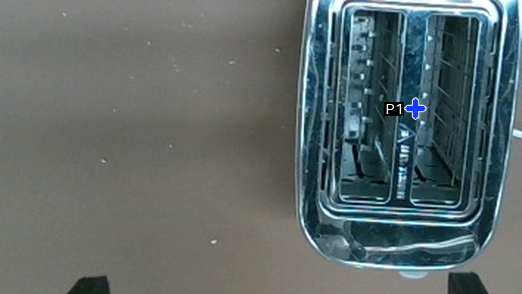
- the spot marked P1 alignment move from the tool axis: Right by 8.3cm, up by 0.8cm.
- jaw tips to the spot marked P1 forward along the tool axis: 24.8cm.
